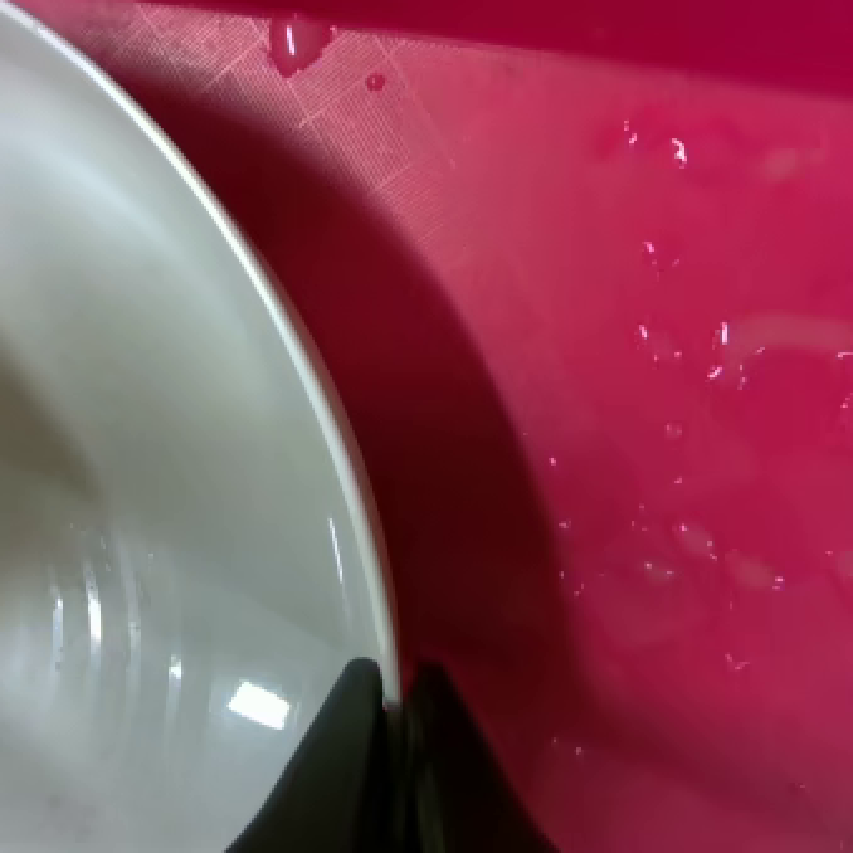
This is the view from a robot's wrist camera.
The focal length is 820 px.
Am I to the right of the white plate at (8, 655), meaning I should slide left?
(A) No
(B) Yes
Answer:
B
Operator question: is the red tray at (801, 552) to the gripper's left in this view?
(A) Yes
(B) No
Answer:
B
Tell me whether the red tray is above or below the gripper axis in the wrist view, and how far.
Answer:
Up: 1.9 cm
